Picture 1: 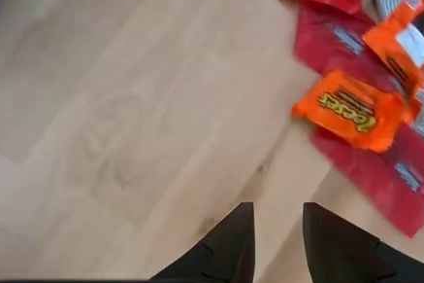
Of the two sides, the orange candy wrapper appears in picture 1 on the right.
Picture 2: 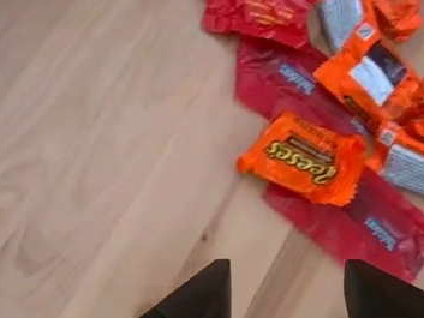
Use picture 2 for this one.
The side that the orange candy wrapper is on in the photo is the right.
